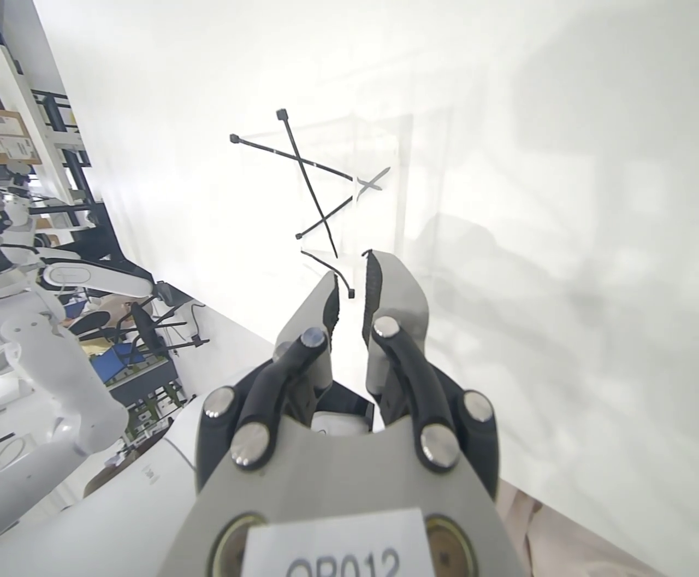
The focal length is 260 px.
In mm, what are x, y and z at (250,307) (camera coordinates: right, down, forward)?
(-124, 38, 300)

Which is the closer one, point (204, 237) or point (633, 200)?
point (633, 200)

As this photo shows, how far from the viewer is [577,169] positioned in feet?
0.333

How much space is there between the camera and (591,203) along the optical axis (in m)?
0.102

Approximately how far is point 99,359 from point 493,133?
3318 mm

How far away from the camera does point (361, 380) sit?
8.53 inches

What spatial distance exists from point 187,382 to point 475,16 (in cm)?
543.1

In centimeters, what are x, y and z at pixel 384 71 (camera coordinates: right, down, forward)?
(1.7, -11.1, 13.3)

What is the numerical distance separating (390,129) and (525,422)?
0.188 meters

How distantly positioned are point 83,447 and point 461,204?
86.6 centimetres

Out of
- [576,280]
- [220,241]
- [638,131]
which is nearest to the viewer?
[638,131]

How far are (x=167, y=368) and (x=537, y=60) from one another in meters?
4.988

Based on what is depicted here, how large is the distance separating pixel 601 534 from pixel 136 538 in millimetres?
504

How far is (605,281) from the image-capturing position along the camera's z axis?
107mm

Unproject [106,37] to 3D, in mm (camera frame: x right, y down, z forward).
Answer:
(-328, -317, 317)

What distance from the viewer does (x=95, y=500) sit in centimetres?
34.9

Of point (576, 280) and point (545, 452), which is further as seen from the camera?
point (545, 452)

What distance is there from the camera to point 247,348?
7.087 feet

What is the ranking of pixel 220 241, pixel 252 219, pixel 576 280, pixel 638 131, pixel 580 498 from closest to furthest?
pixel 638 131 < pixel 576 280 < pixel 580 498 < pixel 252 219 < pixel 220 241

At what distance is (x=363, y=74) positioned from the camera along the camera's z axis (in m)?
0.140

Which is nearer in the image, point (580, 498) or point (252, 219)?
point (580, 498)

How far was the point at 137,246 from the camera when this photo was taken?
0.526 meters

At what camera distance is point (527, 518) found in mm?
523
